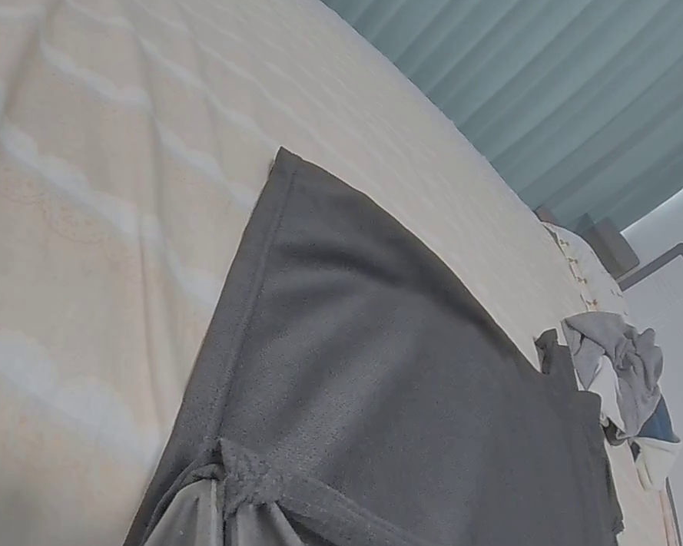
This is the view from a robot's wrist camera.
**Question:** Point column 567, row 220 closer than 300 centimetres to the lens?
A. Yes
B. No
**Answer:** A.

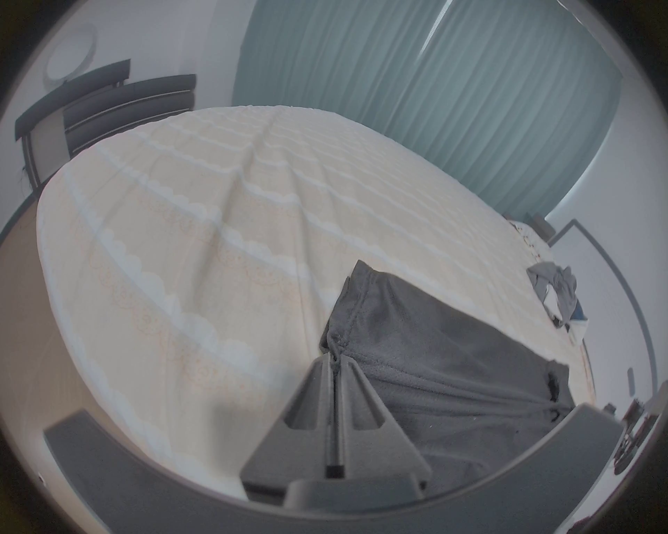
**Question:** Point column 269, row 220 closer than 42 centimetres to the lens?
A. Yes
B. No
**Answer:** A.

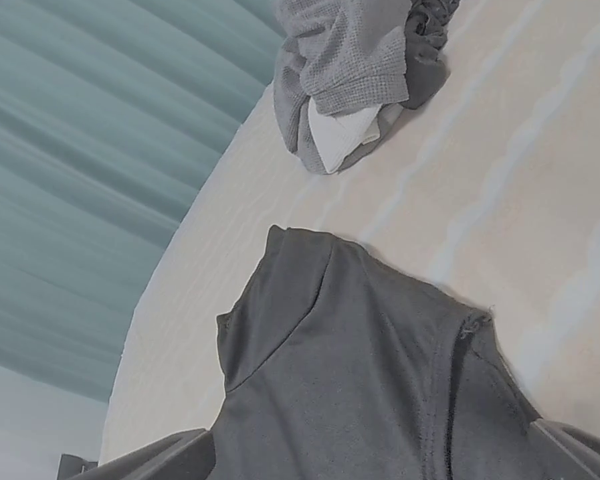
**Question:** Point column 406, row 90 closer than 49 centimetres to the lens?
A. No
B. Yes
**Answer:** B.

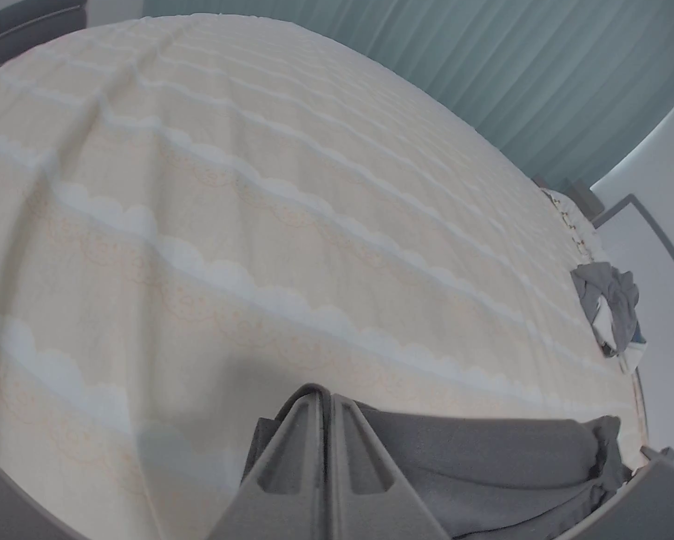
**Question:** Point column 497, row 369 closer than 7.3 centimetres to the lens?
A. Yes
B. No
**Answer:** B.

